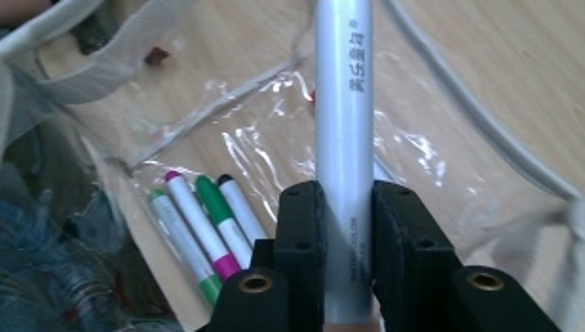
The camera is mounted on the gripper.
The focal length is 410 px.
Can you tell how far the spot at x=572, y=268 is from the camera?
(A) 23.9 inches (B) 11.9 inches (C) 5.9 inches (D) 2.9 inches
C
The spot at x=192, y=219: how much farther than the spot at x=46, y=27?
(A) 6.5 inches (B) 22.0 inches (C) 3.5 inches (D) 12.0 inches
A
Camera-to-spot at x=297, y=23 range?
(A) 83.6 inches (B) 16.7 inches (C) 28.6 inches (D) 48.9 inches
B
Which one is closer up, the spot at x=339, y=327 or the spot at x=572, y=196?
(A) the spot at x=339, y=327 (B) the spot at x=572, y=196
A
